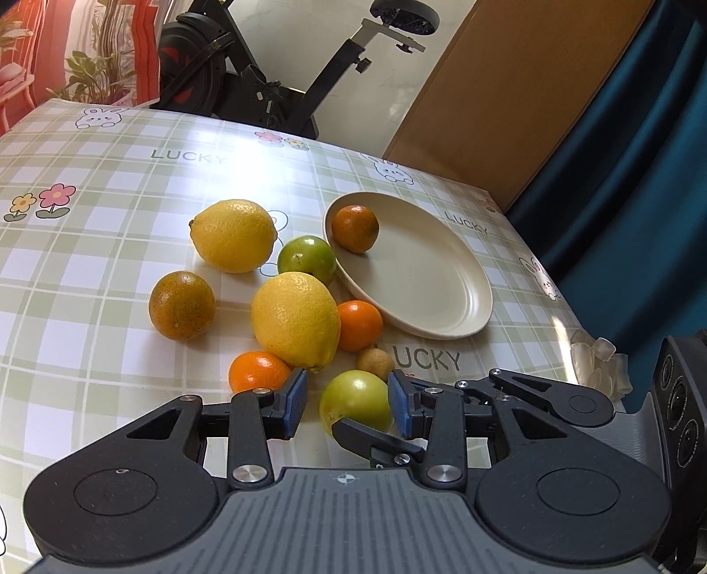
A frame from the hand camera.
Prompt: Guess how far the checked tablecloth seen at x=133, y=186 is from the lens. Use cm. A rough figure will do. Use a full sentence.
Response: Along the camera's viewing axis, the checked tablecloth seen at x=133, y=186 is 26 cm out.

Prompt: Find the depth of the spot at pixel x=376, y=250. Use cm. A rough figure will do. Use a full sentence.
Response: In this image, the depth of the spot at pixel x=376, y=250 is roughly 33 cm.

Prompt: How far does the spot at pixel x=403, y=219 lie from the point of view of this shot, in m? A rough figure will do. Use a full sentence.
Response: Looking through the camera, the spot at pixel x=403, y=219 is about 0.38 m away.

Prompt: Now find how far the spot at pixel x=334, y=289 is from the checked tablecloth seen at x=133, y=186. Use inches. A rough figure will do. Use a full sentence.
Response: The spot at pixel x=334, y=289 lies at a distance from the checked tablecloth seen at x=133, y=186 of about 9 in.

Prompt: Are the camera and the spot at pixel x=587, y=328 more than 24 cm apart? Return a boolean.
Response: True

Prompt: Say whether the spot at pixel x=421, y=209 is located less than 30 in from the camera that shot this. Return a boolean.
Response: True

